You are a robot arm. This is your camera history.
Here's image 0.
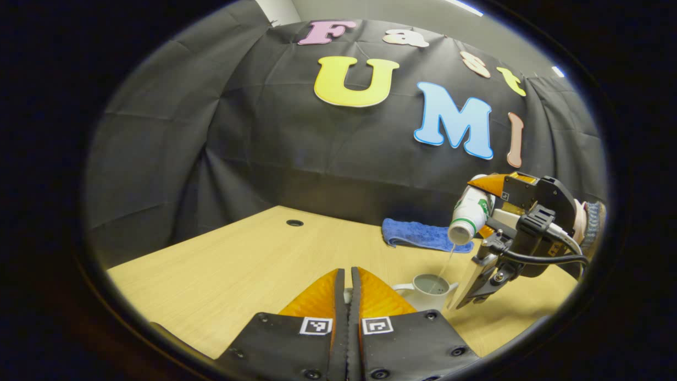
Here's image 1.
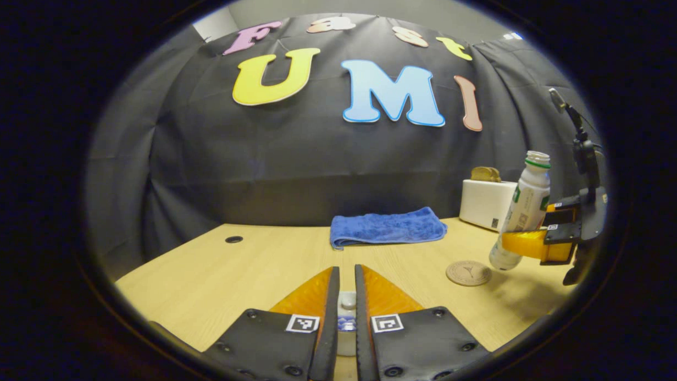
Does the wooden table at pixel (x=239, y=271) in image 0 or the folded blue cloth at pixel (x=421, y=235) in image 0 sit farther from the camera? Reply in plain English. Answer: The folded blue cloth.
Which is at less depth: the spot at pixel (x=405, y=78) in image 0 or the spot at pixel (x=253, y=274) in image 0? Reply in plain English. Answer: Going with the spot at pixel (x=253, y=274) in image 0.
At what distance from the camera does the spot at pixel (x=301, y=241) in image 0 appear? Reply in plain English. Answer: About 17.5 in from the camera.
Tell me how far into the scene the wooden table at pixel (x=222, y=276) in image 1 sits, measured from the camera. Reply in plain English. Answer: I'd estimate 10.0 in.
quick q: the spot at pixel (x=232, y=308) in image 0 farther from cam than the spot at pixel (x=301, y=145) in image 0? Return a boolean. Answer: False
